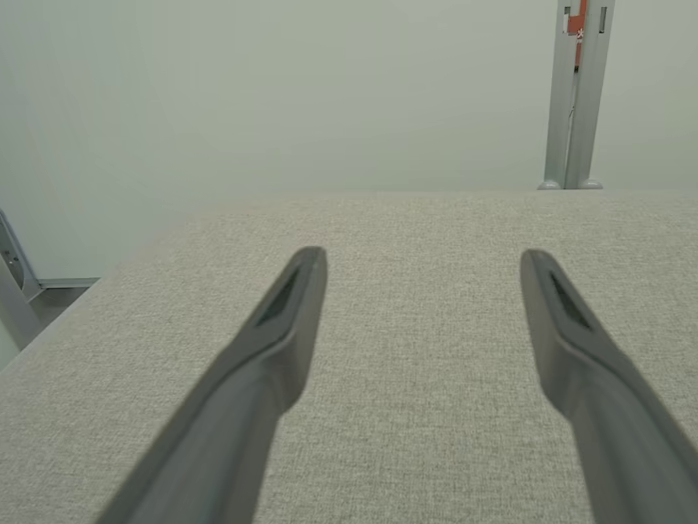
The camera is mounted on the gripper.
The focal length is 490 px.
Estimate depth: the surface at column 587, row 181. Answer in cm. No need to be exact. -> ~77 cm.
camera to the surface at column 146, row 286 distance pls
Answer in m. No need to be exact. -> ~0.40 m.
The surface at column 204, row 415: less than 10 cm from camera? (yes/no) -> Yes.
